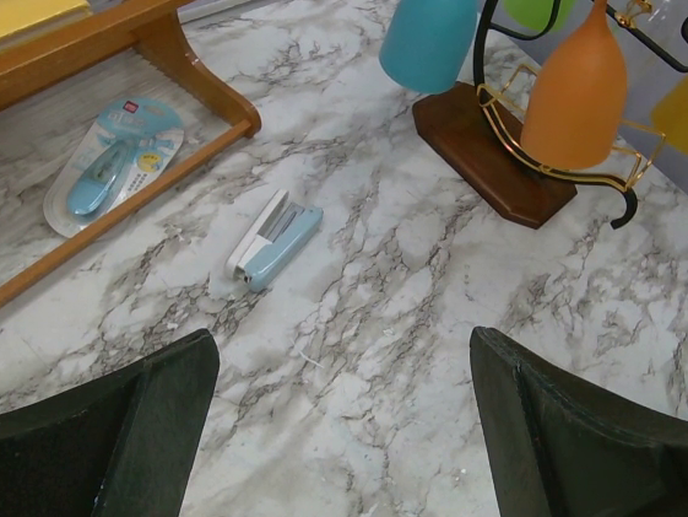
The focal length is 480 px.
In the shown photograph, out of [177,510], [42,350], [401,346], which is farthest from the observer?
[401,346]

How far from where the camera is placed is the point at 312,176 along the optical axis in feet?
1.709

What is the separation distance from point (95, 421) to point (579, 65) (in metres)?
0.414

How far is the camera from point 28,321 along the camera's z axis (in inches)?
15.31

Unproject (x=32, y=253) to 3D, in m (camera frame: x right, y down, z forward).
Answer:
(-0.263, -0.004, 0.416)

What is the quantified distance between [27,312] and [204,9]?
420 millimetres

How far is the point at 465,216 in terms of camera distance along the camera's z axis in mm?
540

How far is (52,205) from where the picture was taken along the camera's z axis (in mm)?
429

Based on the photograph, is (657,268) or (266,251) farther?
(657,268)

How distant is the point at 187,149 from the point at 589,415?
0.487 metres

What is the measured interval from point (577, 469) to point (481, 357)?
61 mm

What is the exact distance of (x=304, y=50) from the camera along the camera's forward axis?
2.021ft

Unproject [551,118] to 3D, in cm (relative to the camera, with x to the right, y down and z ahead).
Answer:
(17.6, -11.9, 40.4)

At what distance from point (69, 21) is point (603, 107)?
15.75 inches

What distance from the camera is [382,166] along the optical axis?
1.802 ft

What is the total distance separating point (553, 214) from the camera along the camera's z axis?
22.10 inches

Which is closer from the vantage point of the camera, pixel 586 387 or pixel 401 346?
pixel 586 387

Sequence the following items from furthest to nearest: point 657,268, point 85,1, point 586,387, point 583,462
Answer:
point 657,268
point 85,1
point 586,387
point 583,462

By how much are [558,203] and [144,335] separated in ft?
1.538

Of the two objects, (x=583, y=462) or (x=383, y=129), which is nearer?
(x=583, y=462)

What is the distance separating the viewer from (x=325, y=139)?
1.808 ft

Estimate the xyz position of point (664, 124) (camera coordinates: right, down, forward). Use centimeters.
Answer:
(33.8, -14.2, 49.4)

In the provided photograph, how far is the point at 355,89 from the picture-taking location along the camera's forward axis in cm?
60.2
